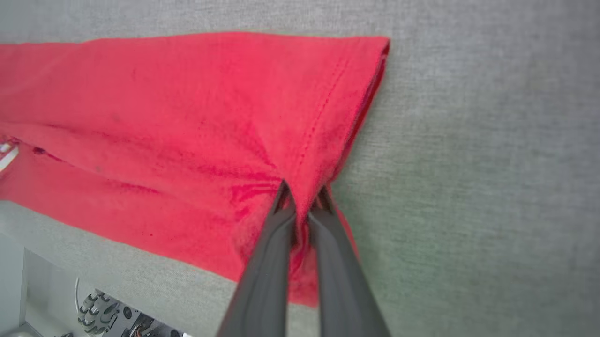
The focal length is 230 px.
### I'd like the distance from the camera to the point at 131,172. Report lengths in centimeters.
14.8 cm

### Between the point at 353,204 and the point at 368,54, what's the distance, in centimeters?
7.3 cm

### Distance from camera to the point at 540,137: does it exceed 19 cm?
no

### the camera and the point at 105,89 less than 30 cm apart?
yes

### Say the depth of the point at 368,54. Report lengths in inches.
4.2 in

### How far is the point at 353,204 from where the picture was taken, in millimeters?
117 mm

